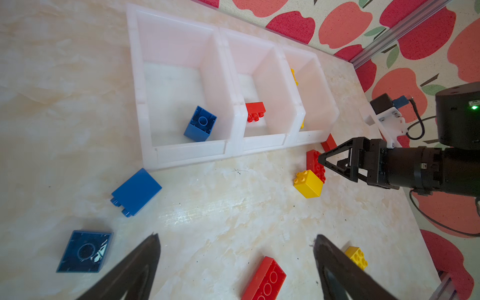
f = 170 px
[request] left or right to line up w/ the yellow lego at column 307, row 182?
[reply] right
[request] For the fingertips to meet the dark blue lego at column 85, row 251, what sideways, vertical and forward/back shift is required?
[reply] left 14.4 cm, down 7.0 cm and forward 4.3 cm
[request] Distance from the jaw tips to the yellow lego at column 307, row 182 along the approach axis?
[reply] 18.6 cm
